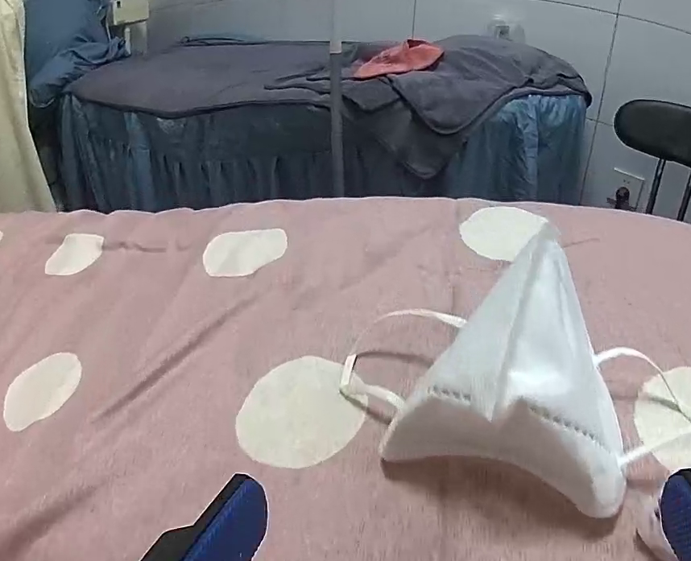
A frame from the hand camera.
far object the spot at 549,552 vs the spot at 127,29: spot at 127,29
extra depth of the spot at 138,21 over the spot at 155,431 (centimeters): 190
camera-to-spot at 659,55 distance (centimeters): 92
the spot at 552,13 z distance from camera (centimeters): 106
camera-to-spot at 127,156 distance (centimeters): 125
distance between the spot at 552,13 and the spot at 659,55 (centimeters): 30
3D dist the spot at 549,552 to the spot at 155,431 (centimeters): 20
